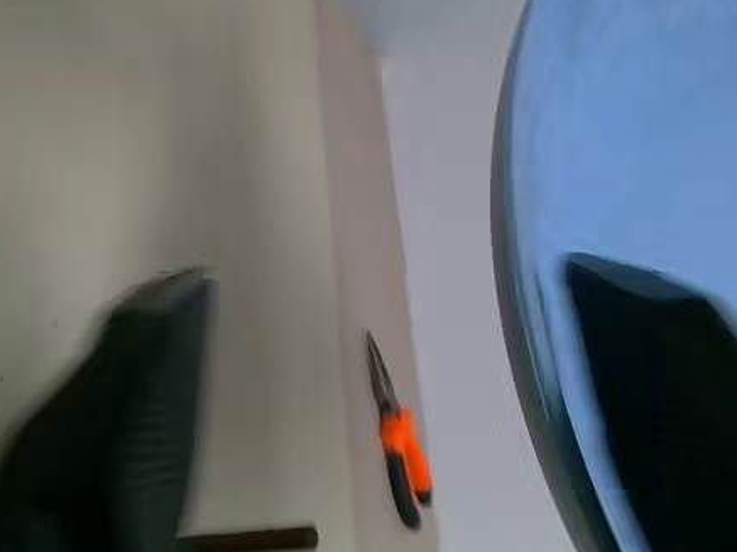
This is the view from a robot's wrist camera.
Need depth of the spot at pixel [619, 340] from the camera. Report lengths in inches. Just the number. 3.4
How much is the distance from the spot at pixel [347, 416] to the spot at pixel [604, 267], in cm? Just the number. 40.1
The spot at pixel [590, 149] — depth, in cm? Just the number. 13.8
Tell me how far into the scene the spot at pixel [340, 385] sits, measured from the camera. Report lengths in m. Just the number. 0.480
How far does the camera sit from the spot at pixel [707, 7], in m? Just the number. 0.156
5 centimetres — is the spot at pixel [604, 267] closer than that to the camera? No.
